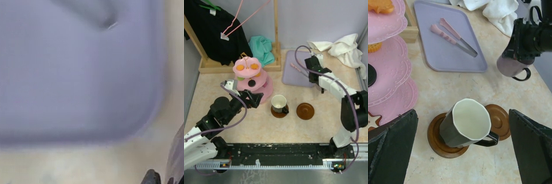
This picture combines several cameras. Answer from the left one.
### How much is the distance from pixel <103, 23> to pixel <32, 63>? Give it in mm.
48 mm

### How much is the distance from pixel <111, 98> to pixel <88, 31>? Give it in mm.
43 mm

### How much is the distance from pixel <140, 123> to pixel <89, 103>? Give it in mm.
34 mm

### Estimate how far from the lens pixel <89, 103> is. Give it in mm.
241 mm

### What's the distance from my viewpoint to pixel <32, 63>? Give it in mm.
242 mm

